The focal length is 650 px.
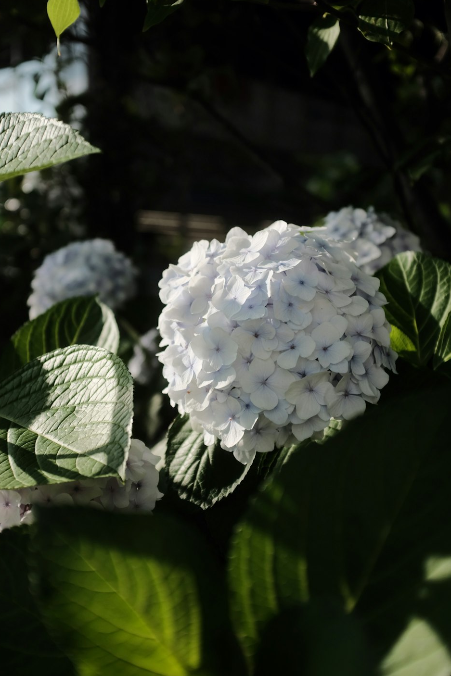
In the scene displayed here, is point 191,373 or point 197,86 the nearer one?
point 191,373

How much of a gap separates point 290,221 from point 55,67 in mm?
1053

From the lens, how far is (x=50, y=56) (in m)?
2.31

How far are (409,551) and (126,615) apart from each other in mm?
141

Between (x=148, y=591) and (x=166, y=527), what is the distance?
32 millimetres

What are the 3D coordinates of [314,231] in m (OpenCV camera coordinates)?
(0.09, -0.11, 0.68)

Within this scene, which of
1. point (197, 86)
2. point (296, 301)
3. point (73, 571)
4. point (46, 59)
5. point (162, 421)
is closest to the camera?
point (73, 571)

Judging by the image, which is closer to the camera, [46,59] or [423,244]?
[423,244]

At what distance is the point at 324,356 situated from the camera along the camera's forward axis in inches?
22.2

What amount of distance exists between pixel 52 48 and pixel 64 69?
41cm

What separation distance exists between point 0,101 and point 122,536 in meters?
5.44

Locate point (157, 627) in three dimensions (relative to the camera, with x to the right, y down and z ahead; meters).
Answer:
(-0.03, 0.14, 0.32)

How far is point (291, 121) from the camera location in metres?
6.09

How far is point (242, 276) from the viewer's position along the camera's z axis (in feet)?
1.96

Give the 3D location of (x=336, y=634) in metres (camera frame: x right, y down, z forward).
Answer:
(0.04, 0.12, 0.27)

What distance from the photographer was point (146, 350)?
116 cm

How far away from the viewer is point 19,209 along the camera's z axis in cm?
217

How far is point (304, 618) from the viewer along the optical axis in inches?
11.3

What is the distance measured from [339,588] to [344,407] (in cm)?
26

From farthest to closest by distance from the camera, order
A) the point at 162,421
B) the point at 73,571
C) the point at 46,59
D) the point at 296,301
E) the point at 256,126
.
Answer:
1. the point at 256,126
2. the point at 46,59
3. the point at 162,421
4. the point at 296,301
5. the point at 73,571

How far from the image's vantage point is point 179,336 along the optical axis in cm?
62

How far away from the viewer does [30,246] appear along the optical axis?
2.02 metres

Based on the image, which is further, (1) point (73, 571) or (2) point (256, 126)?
(2) point (256, 126)
